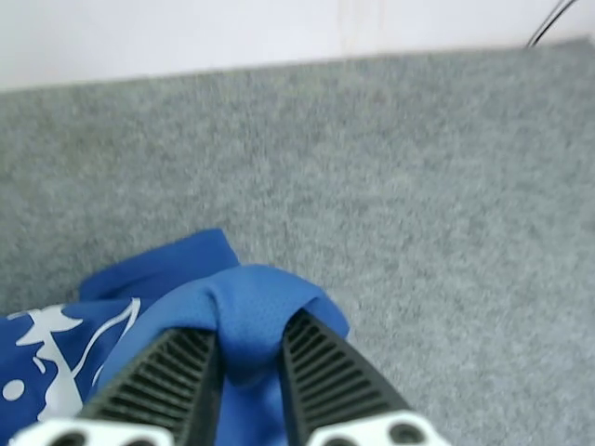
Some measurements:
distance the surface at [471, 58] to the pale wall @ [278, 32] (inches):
8
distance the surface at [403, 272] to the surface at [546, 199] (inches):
6
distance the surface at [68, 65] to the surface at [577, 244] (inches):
18
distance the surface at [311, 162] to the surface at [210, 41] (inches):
5
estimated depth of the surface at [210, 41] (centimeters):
37
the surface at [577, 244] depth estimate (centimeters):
35
